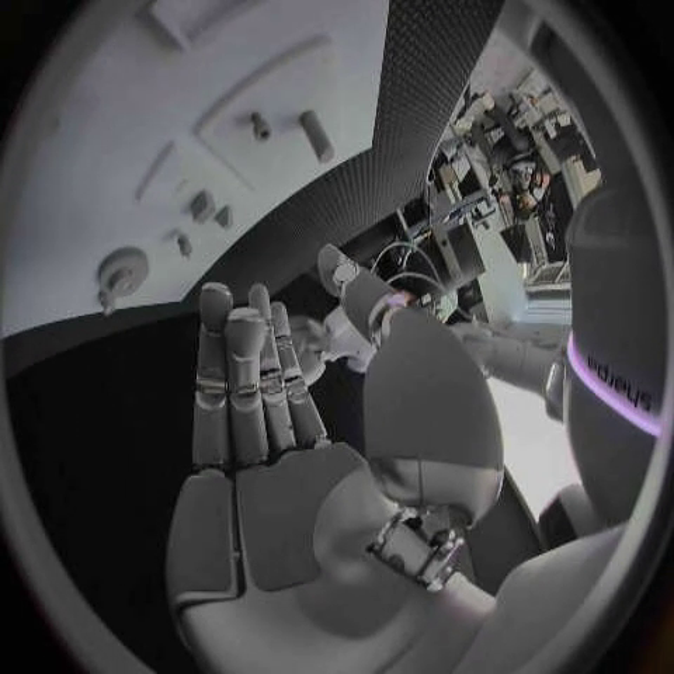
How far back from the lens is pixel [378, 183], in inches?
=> 13.2
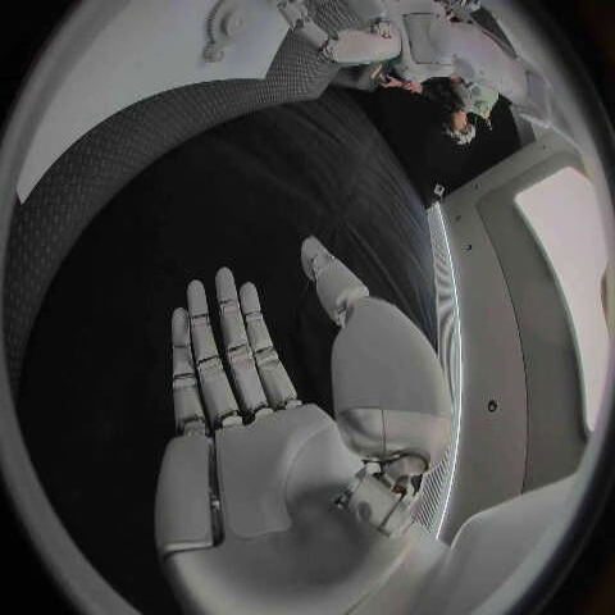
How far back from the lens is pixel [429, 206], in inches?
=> 86.0
